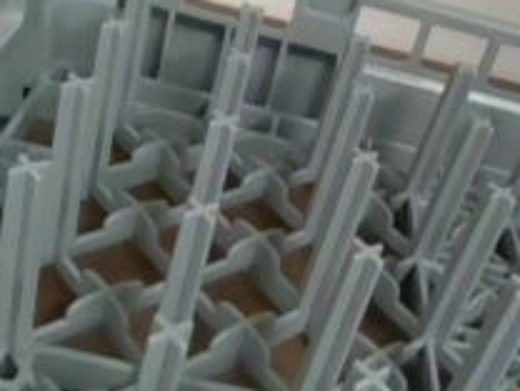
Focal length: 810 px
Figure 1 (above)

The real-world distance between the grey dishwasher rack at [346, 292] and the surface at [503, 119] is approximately 9.1 in.
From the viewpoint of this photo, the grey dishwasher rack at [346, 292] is 10.3 in away.
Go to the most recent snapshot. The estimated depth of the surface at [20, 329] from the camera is 11.2 in.
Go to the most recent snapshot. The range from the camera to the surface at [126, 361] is 11.6 in.
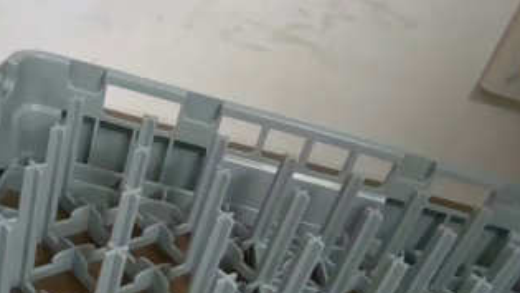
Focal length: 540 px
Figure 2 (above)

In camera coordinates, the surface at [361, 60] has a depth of 25.0 in.
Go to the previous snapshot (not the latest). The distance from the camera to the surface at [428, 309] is 13.5 in.
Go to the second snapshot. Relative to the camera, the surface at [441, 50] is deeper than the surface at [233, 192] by 7.2 in.
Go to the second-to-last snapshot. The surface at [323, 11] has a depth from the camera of 17.0 in.
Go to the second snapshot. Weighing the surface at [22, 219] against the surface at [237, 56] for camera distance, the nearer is the surface at [22, 219].
